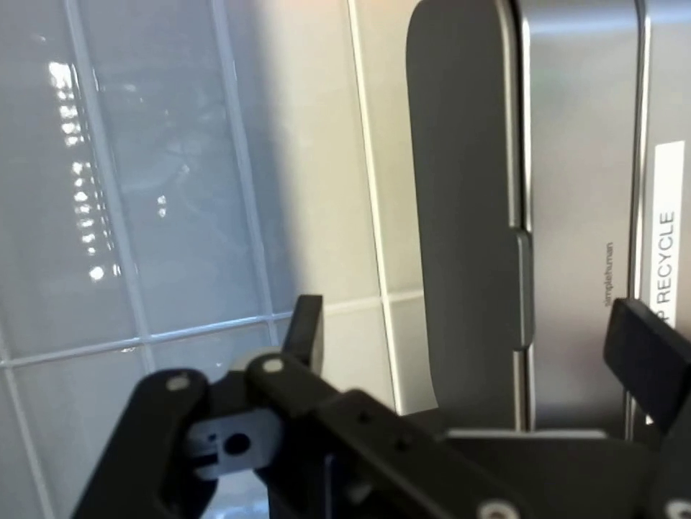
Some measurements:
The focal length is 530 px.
<question>Checking: how far is the container seen at column 583, row 179 from my camera right now? Tell me briefly.</question>
<answer>Estimated at 0.193 m.</answer>
<question>What is the distance between the camera and the tiled wall seen at column 186, row 179? Answer in a sentence.</question>
<answer>I'd say 0.431 m.</answer>
<question>Compute the depth of the spot at column 506, row 473 in camera coordinates. Answer in a sentence.</question>
<answer>It's about 0.086 m away.</answer>
